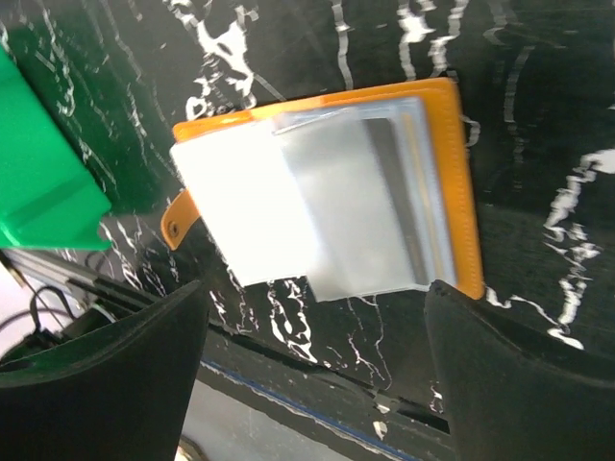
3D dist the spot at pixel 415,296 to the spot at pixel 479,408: 5 inches.
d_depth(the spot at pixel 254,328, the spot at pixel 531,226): 8 inches.
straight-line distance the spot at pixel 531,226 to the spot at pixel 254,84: 5 inches.
